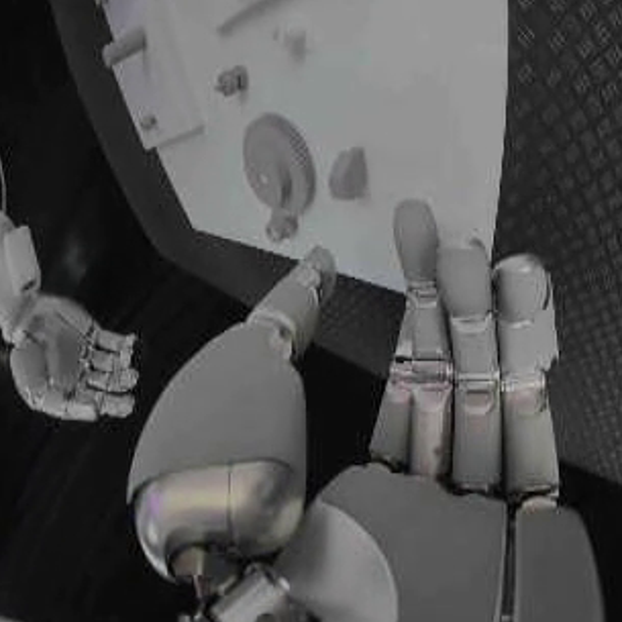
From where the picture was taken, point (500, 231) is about 12 centimetres away.
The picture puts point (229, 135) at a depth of 21 centimetres.
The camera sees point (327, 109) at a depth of 14 centimetres.
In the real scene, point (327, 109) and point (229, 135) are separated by 10 centimetres, point to point.
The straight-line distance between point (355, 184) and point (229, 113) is 12 centimetres.
